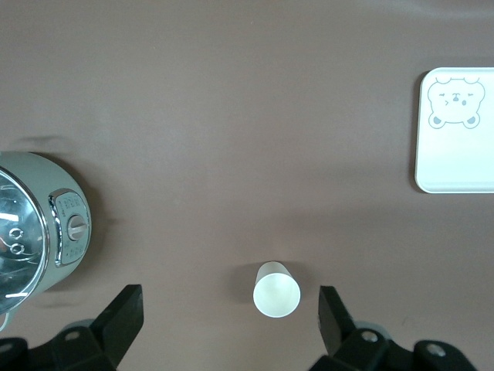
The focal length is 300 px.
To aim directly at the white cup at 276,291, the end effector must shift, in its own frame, down.
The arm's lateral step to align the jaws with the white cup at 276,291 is 5.4 centimeters right.
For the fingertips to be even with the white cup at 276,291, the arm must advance 31.3 centimeters.
